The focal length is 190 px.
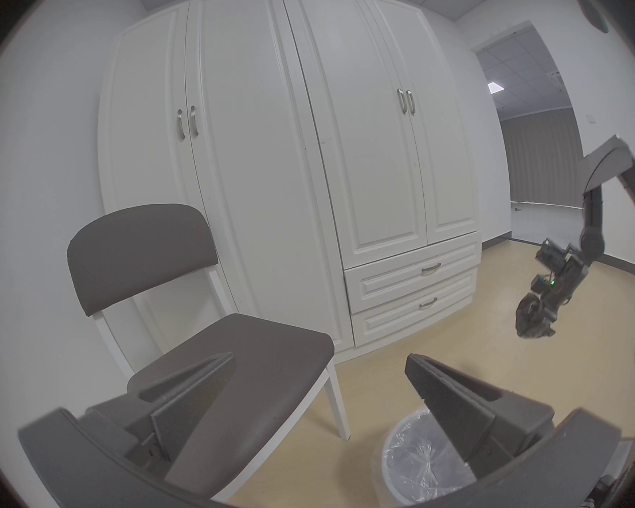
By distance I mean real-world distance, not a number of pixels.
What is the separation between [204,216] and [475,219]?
118.9 cm

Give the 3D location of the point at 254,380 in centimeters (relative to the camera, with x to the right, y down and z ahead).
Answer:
(-10.4, 20.6, 26.2)

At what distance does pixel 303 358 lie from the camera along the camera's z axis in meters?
0.303

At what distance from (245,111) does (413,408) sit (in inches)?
44.32

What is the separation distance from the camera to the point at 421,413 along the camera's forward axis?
291 millimetres

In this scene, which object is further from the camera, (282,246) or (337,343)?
(337,343)

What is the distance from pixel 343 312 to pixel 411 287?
0.311 meters

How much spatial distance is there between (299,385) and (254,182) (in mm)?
545

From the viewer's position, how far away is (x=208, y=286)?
0.571 meters

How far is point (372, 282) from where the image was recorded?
2.293 feet

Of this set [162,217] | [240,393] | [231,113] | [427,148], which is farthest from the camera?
[427,148]

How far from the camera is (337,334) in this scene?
0.730 meters

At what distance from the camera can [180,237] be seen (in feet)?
1.441

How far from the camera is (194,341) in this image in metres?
0.395

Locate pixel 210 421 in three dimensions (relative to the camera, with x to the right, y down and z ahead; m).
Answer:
(-0.152, 0.234, 0.185)

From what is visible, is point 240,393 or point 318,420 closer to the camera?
point 240,393

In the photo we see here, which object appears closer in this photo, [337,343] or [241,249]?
[241,249]

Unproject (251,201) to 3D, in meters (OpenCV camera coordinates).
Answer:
(-0.204, -0.163, 0.561)

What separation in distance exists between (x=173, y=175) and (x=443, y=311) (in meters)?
1.302

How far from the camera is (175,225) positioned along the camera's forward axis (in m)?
0.431

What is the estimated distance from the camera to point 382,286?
2.341ft

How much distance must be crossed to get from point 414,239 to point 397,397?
2.023 feet

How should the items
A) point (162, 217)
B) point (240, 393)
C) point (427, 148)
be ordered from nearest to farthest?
point (240, 393) → point (162, 217) → point (427, 148)
